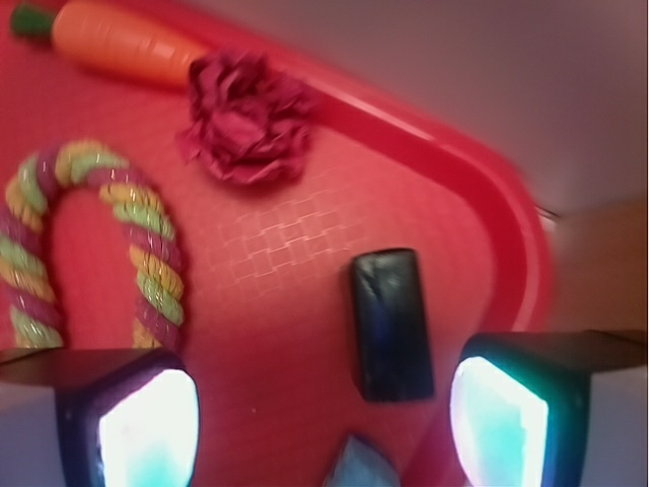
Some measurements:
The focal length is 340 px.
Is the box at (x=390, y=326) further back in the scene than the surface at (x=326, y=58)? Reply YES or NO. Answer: NO
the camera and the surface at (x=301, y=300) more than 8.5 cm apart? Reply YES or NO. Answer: YES
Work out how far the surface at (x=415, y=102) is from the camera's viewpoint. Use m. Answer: around 0.133 m
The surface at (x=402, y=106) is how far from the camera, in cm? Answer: around 13.5 cm
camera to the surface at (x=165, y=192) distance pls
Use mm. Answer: around 146 mm
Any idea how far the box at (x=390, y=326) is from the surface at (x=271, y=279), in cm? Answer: around 6.1 cm
